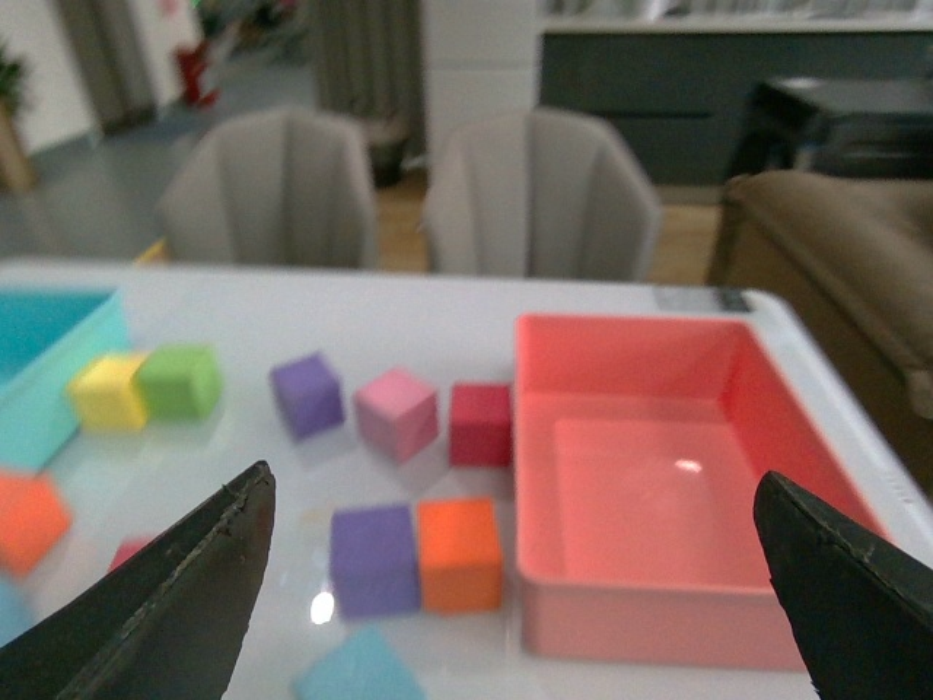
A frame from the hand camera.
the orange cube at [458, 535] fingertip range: 33.9 cm.
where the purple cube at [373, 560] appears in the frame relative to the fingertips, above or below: Below.
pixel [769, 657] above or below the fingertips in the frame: Below.
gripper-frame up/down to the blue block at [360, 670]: Down: 30.1 cm.
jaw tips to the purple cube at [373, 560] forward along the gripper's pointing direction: 20.6 cm.
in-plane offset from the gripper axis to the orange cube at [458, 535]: Left: 1.5 cm, down: 25.4 cm.
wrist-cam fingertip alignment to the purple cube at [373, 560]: Left: 7.4 cm, down: 26.0 cm.
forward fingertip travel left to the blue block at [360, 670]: 15.0 cm.
